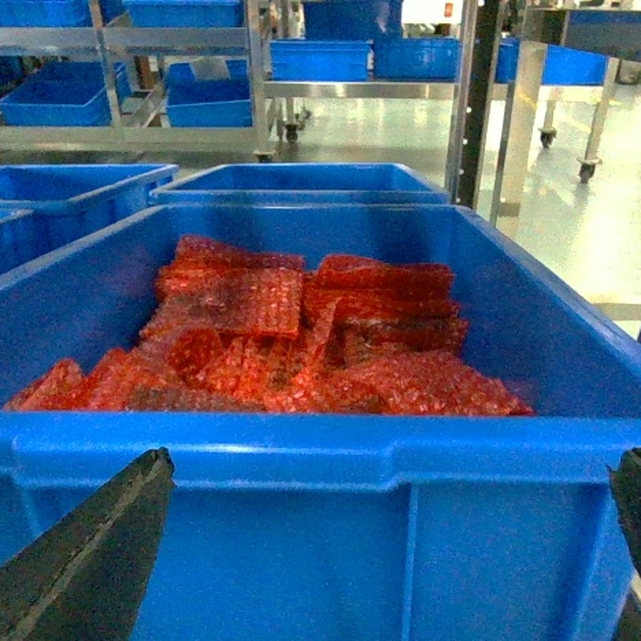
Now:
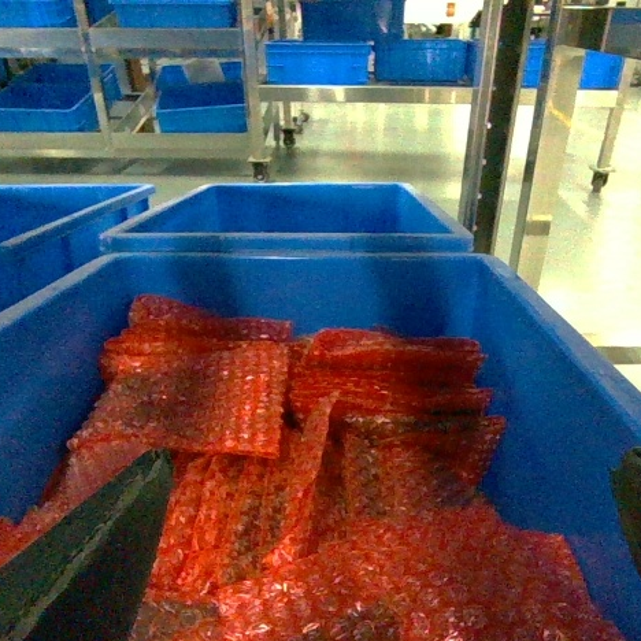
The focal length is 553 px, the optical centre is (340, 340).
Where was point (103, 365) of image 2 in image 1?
[157, 287]
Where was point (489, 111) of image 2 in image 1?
[468, 97]
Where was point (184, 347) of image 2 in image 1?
[220, 272]
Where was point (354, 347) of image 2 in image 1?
[353, 267]
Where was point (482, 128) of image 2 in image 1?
[462, 112]
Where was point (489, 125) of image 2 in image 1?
[468, 109]
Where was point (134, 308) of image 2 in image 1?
[180, 245]
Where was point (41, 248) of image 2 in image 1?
[95, 207]
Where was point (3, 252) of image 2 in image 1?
[69, 206]
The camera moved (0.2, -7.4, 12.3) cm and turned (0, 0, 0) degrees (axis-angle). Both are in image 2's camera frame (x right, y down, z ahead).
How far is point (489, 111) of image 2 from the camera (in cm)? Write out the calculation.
In image 1: (468, 97)
Lens distortion: small
Corrected for the turn = (468, 97) rotated by (0, 0, 0) degrees = (468, 97)
Shift in x = 468 - 489 = -21 px
Pixels from centre = 468 - 340 = 128 px
Depth = (focal length · move right - pixels from centre · move ahead) / shift = (553 · 0.2 - 128 · 12.3) / (-21) = (110.6 - 1574.4) / (-21) = -1463.8 / (-21) = 69.7 cm
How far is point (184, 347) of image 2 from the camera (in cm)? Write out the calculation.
In image 1: (220, 272)
Lens distortion: small
Corrected for the turn = (220, 272) rotated by (0, 0, 0) degrees = (220, 272)
Shift in y = 272 - 347 = -75 px
Pixels from centre = 272 - 340 = -68 px
Depth = (focal length · move down - pixels from centre · move ahead) / shift = (553 · (-7.4) - (-68) · 12.3) / (-75) = (-4092.2 - (-836.4)) / (-75) = -3255.8 / (-75) = 43.4 cm
